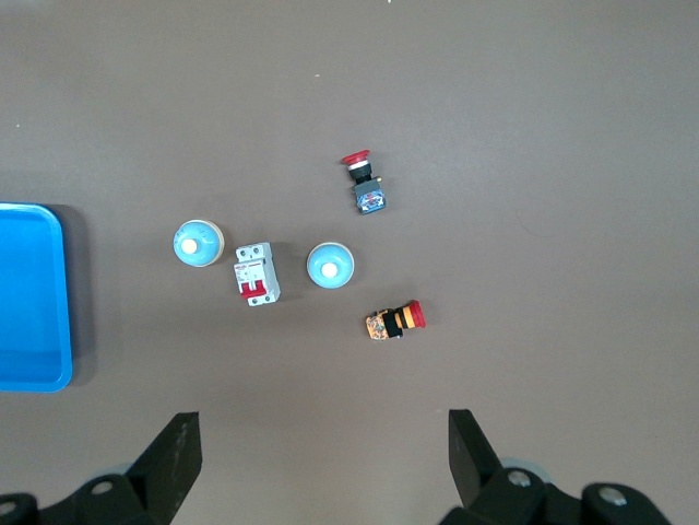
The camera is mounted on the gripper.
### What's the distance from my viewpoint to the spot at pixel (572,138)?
552 mm

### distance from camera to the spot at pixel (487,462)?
115 mm

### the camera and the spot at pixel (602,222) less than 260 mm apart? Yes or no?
no

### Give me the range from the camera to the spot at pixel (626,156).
554 mm

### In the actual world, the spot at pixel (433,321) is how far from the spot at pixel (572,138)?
305 mm

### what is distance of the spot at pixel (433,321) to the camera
597 mm

